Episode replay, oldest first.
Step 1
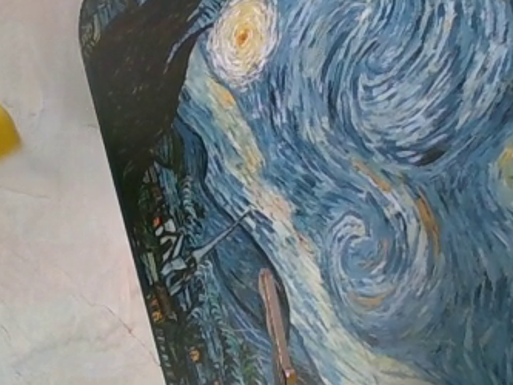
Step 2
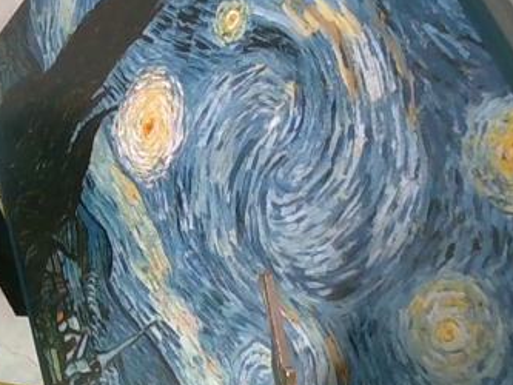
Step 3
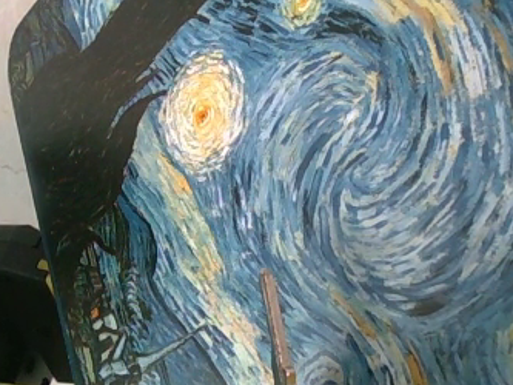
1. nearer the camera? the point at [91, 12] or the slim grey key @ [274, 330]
slim grey key @ [274, 330]
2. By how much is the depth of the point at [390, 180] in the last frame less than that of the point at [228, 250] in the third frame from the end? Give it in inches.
1.6
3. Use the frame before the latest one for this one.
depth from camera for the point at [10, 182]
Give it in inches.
6.5
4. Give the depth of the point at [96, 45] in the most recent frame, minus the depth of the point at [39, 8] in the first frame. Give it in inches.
-9.4
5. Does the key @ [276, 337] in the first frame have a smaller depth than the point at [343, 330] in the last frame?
no
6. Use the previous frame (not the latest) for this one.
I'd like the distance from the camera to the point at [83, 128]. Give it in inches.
5.7
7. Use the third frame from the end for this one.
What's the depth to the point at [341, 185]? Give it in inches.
4.6
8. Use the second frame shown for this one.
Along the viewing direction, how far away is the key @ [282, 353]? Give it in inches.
4.0
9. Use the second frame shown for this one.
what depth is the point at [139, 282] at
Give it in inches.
5.0
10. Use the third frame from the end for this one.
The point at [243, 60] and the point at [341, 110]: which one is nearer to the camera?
point at [341, 110]
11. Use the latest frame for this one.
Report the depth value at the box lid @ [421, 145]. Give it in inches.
3.7
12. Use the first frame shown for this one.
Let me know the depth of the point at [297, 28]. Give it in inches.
5.0
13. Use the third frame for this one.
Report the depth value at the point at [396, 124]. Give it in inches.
3.8
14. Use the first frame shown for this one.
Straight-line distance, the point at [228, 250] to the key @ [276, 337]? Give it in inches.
1.0
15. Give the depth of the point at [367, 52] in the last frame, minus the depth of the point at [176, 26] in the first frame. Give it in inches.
-2.3
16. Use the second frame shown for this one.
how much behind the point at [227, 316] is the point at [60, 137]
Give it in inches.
1.6
